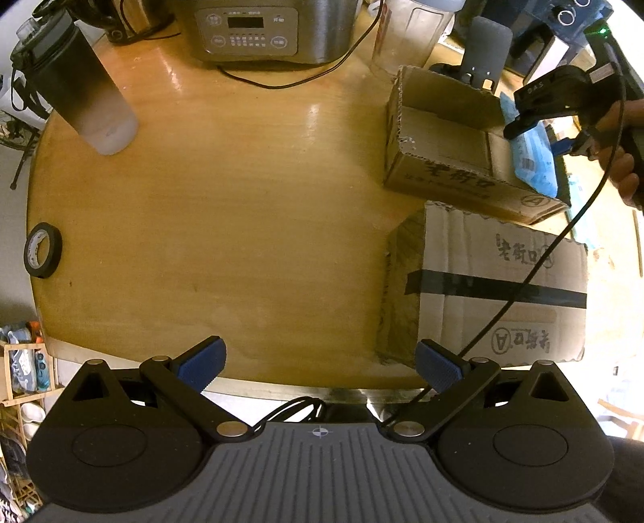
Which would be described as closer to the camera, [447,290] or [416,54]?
[447,290]

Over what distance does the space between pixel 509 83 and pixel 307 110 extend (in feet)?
1.265

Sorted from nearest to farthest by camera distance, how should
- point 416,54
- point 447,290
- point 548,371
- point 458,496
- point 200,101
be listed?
1. point 458,496
2. point 548,371
3. point 447,290
4. point 416,54
5. point 200,101

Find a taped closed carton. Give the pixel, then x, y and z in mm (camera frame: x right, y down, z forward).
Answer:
[499,290], at (152, 16, 220)

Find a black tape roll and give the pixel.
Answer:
[42,250]

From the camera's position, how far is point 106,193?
292 mm

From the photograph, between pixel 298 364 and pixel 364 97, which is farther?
pixel 364 97

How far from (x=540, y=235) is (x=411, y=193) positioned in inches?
5.90

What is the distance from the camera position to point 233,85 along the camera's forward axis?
1.071 ft

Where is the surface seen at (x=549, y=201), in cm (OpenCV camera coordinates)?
(25.7, -7.8, 25.5)

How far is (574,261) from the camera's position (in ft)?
0.765

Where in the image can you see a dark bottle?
[76,93]

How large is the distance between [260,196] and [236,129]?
0.097 m

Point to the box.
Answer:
(438, 145)

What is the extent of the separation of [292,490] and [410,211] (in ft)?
1.021

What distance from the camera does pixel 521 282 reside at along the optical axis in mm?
223

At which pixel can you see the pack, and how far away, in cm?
(531, 160), 24.5 cm

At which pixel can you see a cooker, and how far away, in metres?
[257,28], 0.234 metres

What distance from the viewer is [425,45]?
0.268 m

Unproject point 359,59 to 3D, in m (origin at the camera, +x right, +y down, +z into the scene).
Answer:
(0.056, -0.303, 0.348)

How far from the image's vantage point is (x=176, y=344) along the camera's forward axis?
0.904 ft

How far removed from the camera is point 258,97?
1.067 feet

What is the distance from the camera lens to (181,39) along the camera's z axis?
0.337 m
